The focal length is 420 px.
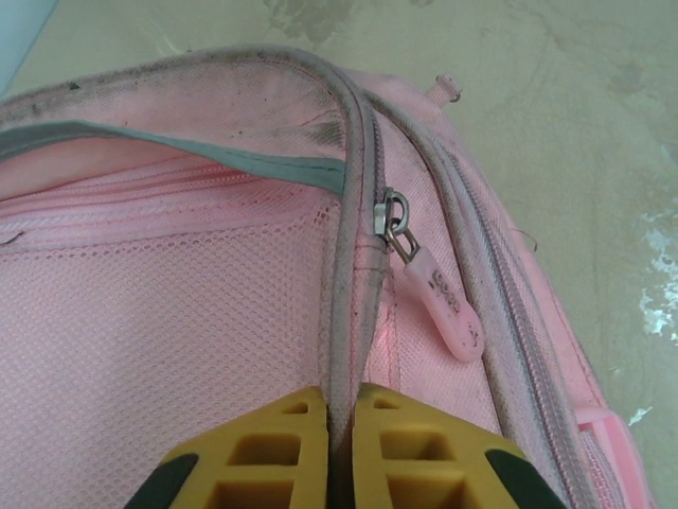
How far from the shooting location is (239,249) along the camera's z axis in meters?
0.161

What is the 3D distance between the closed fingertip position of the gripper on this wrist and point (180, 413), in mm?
78

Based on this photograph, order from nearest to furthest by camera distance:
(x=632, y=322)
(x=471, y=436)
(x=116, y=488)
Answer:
(x=471, y=436), (x=116, y=488), (x=632, y=322)

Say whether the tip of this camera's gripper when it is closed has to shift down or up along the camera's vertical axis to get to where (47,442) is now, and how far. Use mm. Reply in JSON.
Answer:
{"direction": "down", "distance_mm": 36}

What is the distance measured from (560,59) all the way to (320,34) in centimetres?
18.1

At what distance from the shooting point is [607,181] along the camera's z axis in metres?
0.210

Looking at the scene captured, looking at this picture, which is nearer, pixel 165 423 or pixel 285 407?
pixel 285 407

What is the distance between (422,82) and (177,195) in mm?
186

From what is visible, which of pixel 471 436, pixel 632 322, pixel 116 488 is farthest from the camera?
pixel 632 322

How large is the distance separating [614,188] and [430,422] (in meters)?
0.194

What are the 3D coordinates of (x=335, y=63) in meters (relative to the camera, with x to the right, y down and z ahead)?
(0.000, -0.144, 0.312)

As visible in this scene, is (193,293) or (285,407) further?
(193,293)

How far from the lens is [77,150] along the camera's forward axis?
0.172 m

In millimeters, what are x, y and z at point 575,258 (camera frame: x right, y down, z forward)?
(116, 2, 200)

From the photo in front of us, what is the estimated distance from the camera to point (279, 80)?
0.456 feet

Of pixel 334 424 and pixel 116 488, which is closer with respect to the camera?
pixel 334 424

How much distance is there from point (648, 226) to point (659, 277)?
0.026 meters

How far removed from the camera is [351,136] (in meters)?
0.110

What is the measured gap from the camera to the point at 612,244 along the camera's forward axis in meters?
0.197

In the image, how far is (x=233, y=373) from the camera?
143mm

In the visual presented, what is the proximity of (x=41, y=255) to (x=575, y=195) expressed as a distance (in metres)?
0.260

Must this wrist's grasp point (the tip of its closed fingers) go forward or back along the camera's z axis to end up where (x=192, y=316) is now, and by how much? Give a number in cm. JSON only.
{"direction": "forward", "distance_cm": 6.3}

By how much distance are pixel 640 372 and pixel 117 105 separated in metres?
0.239

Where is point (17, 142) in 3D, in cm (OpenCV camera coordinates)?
(-13.2, -4.6, 17.0)

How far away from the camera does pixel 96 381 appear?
15.8cm

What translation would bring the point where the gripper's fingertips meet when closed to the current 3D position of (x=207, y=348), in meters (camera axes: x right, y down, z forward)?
(-0.048, -0.001, 0.057)

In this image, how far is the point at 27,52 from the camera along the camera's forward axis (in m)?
0.507
